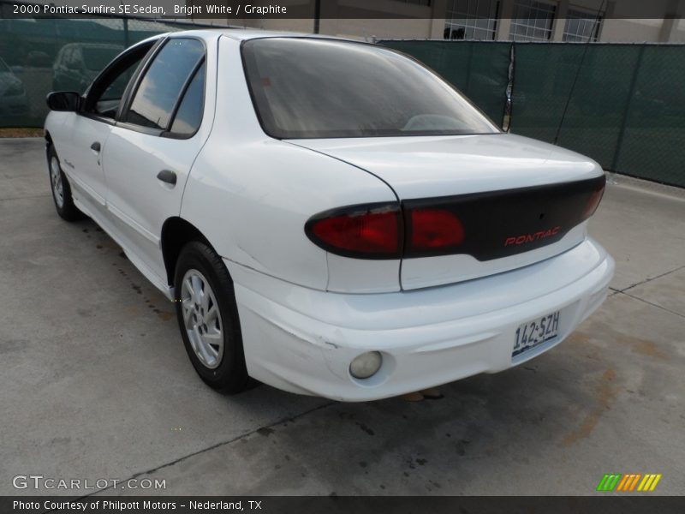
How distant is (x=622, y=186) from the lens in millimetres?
7625

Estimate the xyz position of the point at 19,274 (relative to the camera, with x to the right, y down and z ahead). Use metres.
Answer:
(-2.20, 0.12, 3.68)

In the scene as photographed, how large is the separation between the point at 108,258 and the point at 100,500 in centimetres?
250

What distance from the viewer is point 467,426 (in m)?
2.38

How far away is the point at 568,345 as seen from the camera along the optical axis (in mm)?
3123

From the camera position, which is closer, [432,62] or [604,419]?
[604,419]

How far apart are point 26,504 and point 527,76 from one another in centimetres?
930

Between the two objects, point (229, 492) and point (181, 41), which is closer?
point (229, 492)

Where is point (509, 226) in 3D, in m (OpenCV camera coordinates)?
(0.62, -0.11, 1.99)

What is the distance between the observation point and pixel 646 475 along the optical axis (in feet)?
7.07

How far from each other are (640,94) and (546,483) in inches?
280

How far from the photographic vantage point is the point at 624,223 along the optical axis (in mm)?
5691

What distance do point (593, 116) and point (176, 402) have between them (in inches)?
308

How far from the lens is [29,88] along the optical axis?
30.8 ft

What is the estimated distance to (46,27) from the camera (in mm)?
9359

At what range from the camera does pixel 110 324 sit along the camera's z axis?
10.1 ft

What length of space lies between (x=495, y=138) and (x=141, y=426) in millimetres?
2039

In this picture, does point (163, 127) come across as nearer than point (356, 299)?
No

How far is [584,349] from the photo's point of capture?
3.09 meters

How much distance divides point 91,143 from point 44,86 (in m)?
7.44

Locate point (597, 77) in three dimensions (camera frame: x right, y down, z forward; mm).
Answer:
(3808, -2681, 8070)

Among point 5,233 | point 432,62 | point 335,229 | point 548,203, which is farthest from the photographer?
point 432,62

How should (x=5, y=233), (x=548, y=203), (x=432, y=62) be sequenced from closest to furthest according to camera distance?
(x=548, y=203) < (x=5, y=233) < (x=432, y=62)
